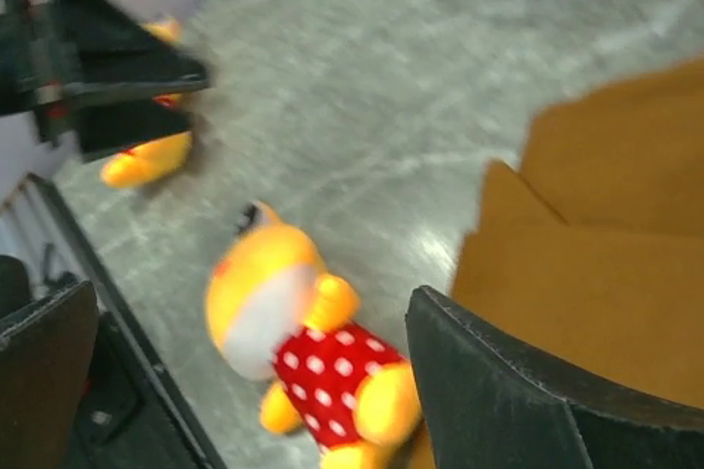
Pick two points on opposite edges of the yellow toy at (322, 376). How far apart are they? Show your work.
Real size ≈ 16.9 cm
Edge pixels: (228, 251), (387, 462)
Apparent size = √((387 - 228)² + (462 - 251)²) = 264 px
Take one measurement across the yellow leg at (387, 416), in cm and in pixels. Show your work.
Real size ≈ 3.8 cm
Edge pixels: (378, 373), (394, 444)
Apparent size = √((394 - 378)² + (444 - 373)²) = 73 px
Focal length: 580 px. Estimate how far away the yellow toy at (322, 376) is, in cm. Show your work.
Distance from the camera = focal length × real size / apparent size = 580 × 16.9 / 264 = 37.1 cm
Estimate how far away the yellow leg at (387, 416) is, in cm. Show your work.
Distance from the camera = focal length × real size / apparent size = 580 × 3.8 / 73 = 30.2 cm
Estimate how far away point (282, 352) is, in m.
0.373
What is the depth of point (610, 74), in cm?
39.9
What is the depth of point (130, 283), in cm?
57.1
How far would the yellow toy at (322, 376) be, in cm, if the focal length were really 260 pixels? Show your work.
Distance from the camera = focal length × real size / apparent size = 260 × 16.9 / 264 = 16.6 cm
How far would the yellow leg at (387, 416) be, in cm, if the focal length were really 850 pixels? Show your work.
Distance from the camera = focal length × real size / apparent size = 850 × 3.8 / 73 = 44.2 cm
